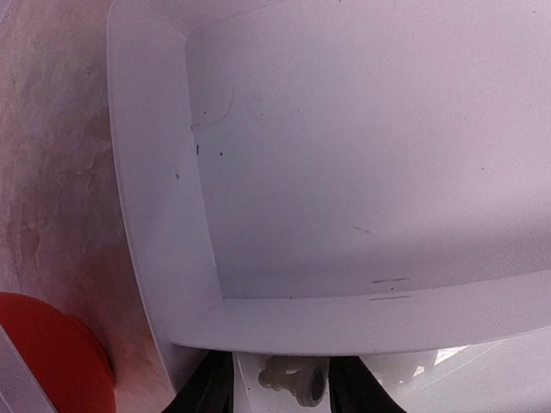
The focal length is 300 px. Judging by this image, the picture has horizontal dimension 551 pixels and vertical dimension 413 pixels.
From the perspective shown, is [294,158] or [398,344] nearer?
[398,344]

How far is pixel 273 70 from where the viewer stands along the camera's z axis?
0.294 feet

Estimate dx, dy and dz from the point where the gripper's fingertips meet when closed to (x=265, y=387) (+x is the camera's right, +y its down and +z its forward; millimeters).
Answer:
(-5, 16, 5)

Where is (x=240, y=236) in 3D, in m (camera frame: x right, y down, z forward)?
(-0.012, 0.010, 0.101)

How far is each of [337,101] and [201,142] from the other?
0.157 ft

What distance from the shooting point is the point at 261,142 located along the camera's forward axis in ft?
0.31

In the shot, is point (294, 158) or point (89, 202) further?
point (89, 202)

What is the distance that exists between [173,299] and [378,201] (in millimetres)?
68

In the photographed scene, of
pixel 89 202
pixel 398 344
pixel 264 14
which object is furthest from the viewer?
pixel 89 202

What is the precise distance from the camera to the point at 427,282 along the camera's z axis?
0.276 ft

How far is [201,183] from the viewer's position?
103mm

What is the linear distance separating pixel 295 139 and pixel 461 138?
5.0 centimetres

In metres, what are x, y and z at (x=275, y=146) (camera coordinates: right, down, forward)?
(0.000, -0.019, 0.093)

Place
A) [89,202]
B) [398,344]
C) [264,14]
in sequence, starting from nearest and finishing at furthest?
[398,344], [264,14], [89,202]

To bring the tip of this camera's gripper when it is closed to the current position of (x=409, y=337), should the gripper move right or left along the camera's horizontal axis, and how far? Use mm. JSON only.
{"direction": "right", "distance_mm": 31}

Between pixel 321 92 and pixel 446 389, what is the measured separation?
4.40 inches

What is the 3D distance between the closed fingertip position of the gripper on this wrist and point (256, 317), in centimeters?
1.8

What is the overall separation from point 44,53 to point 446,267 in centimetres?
22.4

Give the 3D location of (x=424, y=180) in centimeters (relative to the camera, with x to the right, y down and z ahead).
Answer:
(4.3, -0.8, 8.1)

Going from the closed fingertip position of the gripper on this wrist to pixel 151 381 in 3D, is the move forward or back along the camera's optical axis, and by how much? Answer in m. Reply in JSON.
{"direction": "forward", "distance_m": 0.037}

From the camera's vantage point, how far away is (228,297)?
106 millimetres

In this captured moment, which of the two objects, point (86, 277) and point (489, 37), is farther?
point (86, 277)

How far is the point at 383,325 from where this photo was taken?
0.07 m

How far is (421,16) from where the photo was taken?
2.87 inches

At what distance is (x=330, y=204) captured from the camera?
0.09m

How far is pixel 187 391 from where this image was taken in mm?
65

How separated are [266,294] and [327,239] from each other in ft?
0.10
